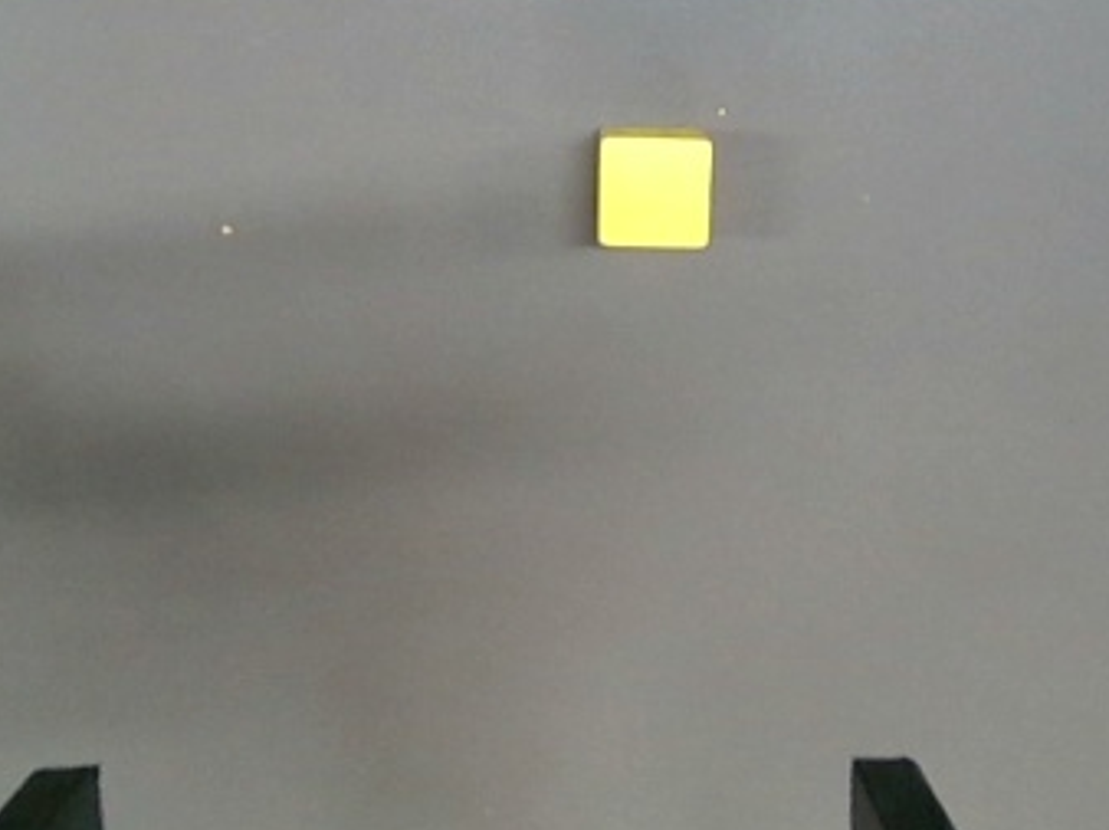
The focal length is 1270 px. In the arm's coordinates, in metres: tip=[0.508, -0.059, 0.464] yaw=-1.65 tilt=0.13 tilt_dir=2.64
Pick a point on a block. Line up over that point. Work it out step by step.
Block: pixel (651, 188)
Where the gripper would land: (580, 223)
Error right in the picture ≈ 0.033 m
Error up in the picture ≈ 0.023 m
Picture right, in the arm's axes = (cos(yaw), sin(yaw)) = (cos(-1.65), sin(-1.65)) = (-0.079, -0.997)
Picture up, in the arm's axes = (-sin(yaw), cos(yaw)) = (0.997, -0.079)
Move = error right × picture right + error up × picture up = 0.033 × (-0.079, -0.997) + 0.023 × (0.997, -0.079) = (0.020, -0.035) m
New position = tip + move = (0.508, -0.059) + (0.020, -0.035) = (0.528, -0.094) m
Length of the move = √(0.020² + (-0.035)²) = 0.040 m
Lined up before the move (within 0.02 m)? 0.040 ≥ 0.02, so no
